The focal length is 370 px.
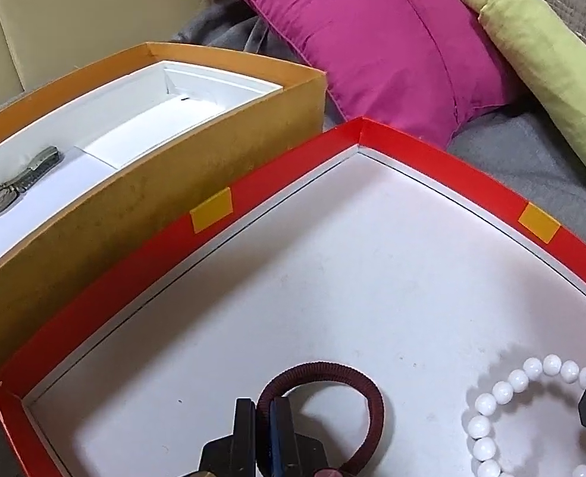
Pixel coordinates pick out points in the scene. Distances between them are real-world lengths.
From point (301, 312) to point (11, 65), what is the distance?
334 millimetres

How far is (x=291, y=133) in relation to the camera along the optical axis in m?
0.211

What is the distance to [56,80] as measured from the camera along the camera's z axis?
23.9cm

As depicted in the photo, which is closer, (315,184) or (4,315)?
(4,315)

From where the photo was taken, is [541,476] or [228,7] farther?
[228,7]

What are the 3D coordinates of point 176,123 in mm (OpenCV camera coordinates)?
(-87, -92, 264)

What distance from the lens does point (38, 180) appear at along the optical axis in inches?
8.85

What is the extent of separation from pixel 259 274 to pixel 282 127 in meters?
0.087

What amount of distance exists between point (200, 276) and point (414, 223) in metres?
0.124

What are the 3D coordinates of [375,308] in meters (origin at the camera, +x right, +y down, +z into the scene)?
(0.038, 0.030, 0.161)

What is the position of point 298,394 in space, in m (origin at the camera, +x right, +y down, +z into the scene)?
(0.003, 0.058, 0.129)

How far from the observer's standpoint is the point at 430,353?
14.6 cm

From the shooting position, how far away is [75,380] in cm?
12.5

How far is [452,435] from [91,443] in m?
0.143

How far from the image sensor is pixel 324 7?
0.878 feet

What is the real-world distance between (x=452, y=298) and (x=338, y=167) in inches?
4.42

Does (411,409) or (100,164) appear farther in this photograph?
(100,164)

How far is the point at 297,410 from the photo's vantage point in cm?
12.4

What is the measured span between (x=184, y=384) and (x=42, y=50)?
0.333m

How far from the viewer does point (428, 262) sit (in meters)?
0.185

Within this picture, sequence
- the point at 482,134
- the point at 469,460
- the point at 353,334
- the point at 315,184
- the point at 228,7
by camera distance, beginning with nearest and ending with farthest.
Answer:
the point at 469,460, the point at 353,334, the point at 315,184, the point at 482,134, the point at 228,7

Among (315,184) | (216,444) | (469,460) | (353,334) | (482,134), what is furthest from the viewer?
(482,134)

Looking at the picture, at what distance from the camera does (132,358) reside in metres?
0.135
